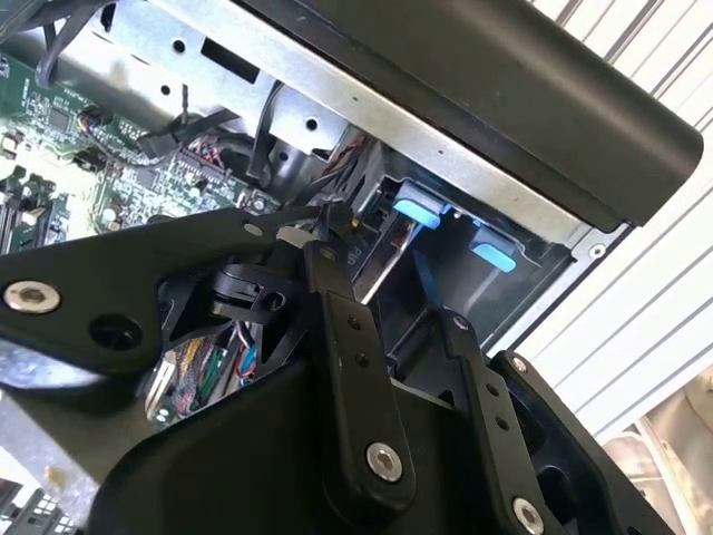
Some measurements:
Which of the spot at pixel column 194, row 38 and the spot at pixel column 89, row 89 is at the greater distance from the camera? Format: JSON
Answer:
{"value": "spot at pixel column 89, row 89"}
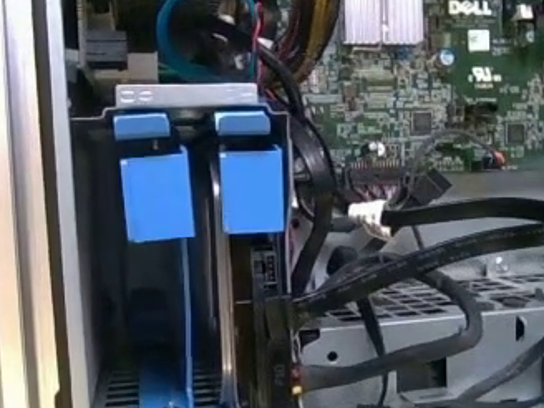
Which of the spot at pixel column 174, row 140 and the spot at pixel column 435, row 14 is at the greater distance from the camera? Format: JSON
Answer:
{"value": "spot at pixel column 435, row 14"}
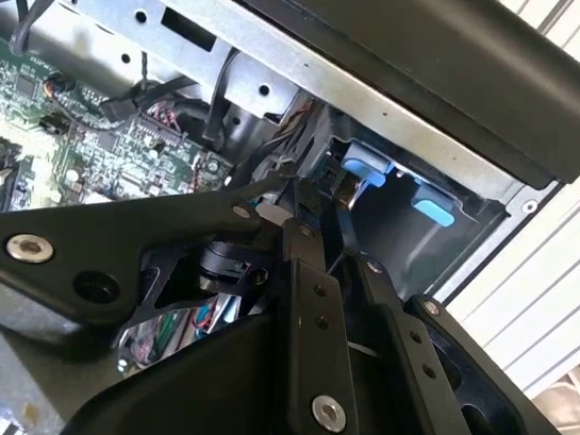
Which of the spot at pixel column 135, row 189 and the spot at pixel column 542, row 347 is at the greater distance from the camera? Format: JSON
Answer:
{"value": "spot at pixel column 542, row 347"}
